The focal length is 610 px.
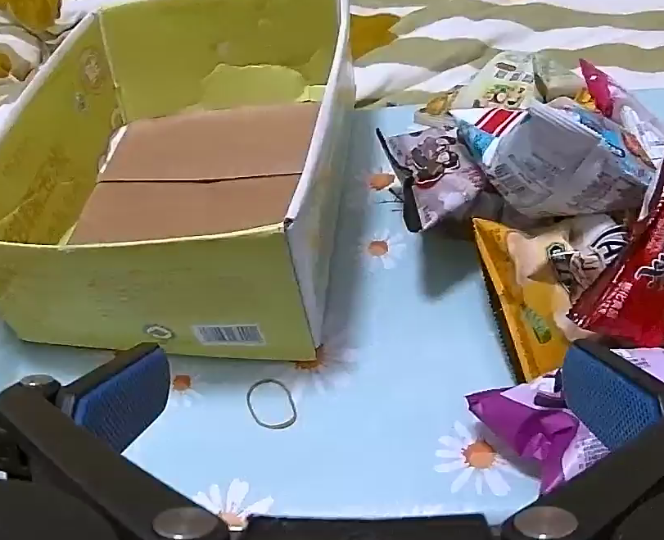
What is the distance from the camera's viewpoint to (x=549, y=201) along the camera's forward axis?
329 millimetres

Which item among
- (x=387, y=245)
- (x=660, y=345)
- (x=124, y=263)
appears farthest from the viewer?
(x=387, y=245)

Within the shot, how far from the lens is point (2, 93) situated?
0.976 m

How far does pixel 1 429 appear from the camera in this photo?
0.291 feet

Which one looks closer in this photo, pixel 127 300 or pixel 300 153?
pixel 127 300

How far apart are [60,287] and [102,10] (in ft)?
1.004

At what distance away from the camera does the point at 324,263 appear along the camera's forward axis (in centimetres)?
39.3

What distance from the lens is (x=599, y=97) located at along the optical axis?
1.344ft

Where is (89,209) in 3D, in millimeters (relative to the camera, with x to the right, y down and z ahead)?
(-211, -49, 499)

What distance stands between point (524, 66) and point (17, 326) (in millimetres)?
425

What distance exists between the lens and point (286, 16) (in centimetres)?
50.7

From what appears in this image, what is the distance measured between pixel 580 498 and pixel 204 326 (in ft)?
1.018

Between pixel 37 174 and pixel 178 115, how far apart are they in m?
0.174

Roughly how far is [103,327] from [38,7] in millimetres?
1056

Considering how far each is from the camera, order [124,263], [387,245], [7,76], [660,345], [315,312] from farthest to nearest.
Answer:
[7,76]
[387,245]
[315,312]
[124,263]
[660,345]

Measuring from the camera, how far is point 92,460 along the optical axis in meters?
0.076

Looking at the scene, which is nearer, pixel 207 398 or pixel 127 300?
pixel 127 300

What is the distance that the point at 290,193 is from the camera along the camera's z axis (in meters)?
0.479

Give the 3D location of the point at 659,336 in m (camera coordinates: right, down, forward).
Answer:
(0.164, 0.037, 0.275)

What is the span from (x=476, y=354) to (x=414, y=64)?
61.0 cm

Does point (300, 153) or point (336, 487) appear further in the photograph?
point (300, 153)

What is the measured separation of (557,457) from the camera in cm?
28.6

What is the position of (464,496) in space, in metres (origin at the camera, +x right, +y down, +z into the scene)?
(0.071, 0.126, 0.315)
